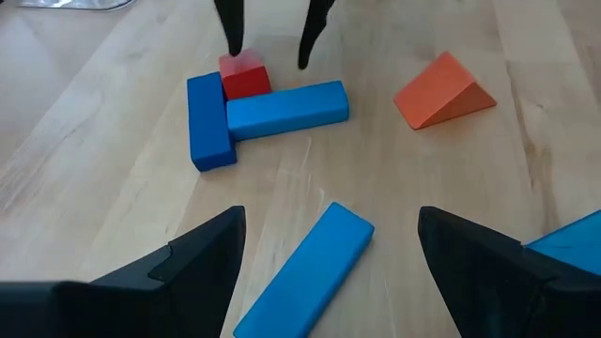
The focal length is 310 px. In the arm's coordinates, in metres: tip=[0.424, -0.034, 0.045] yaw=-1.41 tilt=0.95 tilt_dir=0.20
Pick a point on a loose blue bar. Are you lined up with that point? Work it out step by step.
Loose blue bar: pixel (305, 272)
Where the gripper would land, going straight down: (329, 258)
Gap right in the image ≈ -0.011 m
Gap up in the image ≈ -0.006 m
Image right, in the arm's axes = (cos(yaw), sin(yaw)) = (cos(-1.41), sin(-1.41)) = (0.160, -0.987)
Image up, in the arm's axes = (-sin(yaw), cos(yaw)) = (0.987, 0.160)
Move = gap right × image right + gap up × image up = -0.011 × (0.160, -0.987) + (-0.006) × (0.987, 0.160) = (-0.008, 0.010) m
Goal = tip + move = (0.424, -0.034) + (-0.008, 0.010) = (0.416, -0.024) m
Distance to move = √((-0.008)² + 0.010²) = 0.013 m
Lined up (within 0.02 m)? 0.013 < 0.02, so yes
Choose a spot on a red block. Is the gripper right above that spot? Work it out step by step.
Red block: pixel (246, 80)
Where the gripper would land, going straight down: (329, 258)
Gap right in the image ≈ -0.049 m
Gap up in the image ≈ 0.115 m
Image right, in the arm's axes = (cos(yaw), sin(yaw)) = (cos(-1.41), sin(-1.41)) = (0.160, -0.987)
Image up, in the arm's axes = (-sin(yaw), cos(yaw)) = (0.987, 0.160)
Move = gap right × image right + gap up × image up = -0.049 × (0.160, -0.987) + 0.115 × (0.987, 0.160) = (0.106, 0.067) m
Goal = tip + move = (0.424, -0.034) + (0.106, 0.067) = (0.530, 0.033) m
Distance to move = √(0.106² + 0.067²) = 0.125 m
Lined up (within 0.02 m)? 0.125 ≥ 0.02, so no
